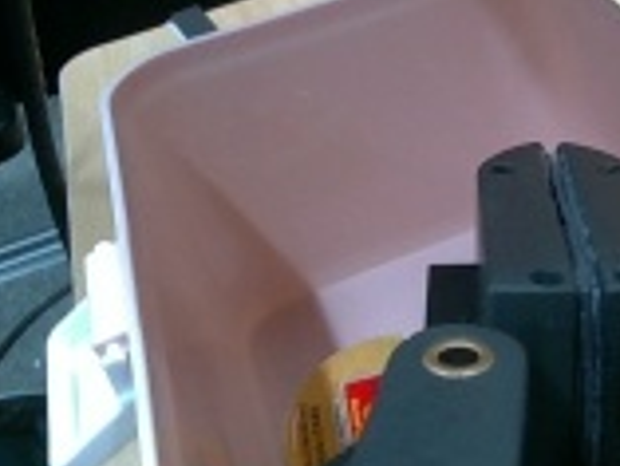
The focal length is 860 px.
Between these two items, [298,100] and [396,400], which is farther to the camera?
[298,100]

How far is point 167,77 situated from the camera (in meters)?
0.28

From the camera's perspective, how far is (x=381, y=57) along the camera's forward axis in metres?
0.30

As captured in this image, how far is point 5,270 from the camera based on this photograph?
1.41 metres

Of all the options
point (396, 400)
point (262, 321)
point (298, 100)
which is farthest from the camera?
point (262, 321)

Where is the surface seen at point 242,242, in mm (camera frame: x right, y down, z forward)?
(-23, 3, 331)

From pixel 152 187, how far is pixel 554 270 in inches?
8.32

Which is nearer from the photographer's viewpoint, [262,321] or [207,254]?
[207,254]

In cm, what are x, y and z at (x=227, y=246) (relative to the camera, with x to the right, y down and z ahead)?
(-2.8, 0.4, 32.4)

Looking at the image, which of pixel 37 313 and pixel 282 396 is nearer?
pixel 282 396

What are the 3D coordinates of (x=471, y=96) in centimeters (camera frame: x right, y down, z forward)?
(6.3, -5.3, 32.5)

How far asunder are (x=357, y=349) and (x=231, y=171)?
7.6 centimetres

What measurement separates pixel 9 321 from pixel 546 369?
132.7cm

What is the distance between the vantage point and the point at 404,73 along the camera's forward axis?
12.21 inches

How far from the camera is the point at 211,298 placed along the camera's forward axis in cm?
30.3

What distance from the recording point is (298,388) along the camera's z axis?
1.080 ft

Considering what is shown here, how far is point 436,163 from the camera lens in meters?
0.34

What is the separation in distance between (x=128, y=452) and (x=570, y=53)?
0.21 m

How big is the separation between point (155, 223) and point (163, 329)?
5.1 cm

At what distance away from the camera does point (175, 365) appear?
21.5cm

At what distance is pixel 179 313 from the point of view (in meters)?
0.24

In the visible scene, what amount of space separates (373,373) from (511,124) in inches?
4.48

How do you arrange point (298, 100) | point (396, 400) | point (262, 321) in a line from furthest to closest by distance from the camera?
point (262, 321)
point (298, 100)
point (396, 400)
